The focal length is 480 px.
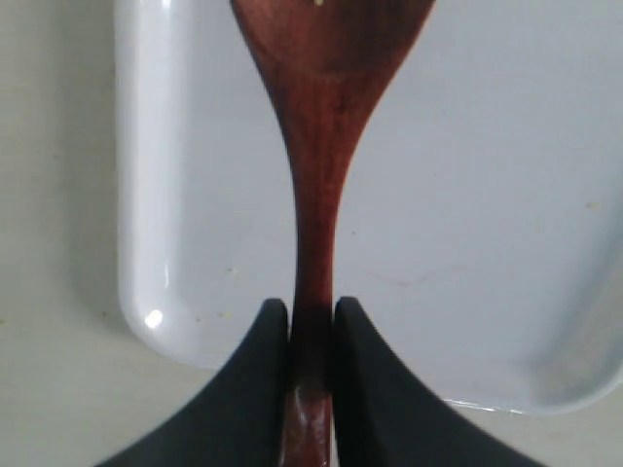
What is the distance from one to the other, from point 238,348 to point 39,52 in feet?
0.389

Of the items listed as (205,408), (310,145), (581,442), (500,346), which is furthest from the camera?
(581,442)

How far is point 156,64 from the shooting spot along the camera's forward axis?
0.148 meters

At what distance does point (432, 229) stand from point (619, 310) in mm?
81

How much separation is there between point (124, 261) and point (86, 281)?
0.073 ft

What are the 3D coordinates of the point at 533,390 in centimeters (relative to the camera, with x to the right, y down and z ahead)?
(9.2, 7.3, 19.9)

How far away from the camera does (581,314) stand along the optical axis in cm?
18.6

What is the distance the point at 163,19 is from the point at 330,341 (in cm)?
10.4

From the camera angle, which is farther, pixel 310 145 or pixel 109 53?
pixel 109 53

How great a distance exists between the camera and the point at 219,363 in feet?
0.646

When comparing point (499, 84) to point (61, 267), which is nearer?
point (499, 84)

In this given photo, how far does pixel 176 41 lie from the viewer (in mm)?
146

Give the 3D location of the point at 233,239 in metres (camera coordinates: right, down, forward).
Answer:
(-0.028, 0.010, 0.176)

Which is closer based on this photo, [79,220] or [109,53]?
[109,53]

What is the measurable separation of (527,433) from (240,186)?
173 millimetres

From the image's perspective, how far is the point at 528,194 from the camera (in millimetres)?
166

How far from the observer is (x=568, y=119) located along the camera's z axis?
155 millimetres

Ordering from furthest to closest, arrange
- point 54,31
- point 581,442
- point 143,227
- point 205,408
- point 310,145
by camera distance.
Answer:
point 581,442 > point 143,227 > point 54,31 > point 310,145 > point 205,408

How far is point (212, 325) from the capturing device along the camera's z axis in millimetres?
192

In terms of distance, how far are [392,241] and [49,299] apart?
0.137 meters

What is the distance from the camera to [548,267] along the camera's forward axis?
0.584 ft

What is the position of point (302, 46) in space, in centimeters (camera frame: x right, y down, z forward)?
(-0.1, -3.3, 9.5)

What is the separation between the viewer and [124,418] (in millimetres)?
222
